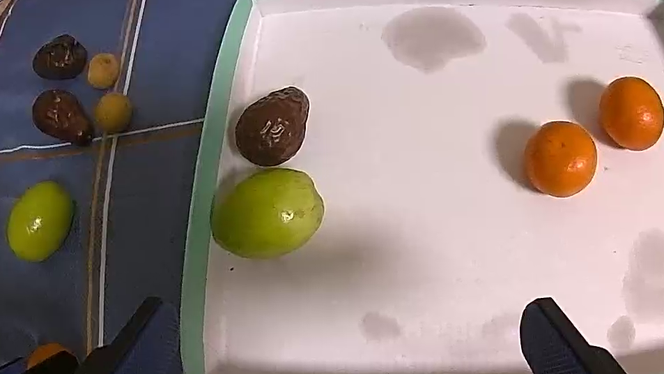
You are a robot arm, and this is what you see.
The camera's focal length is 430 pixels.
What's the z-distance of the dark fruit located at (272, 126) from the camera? About 7.8 inches
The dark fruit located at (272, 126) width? About 1.5 inches
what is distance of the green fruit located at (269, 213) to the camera About 7.0 inches
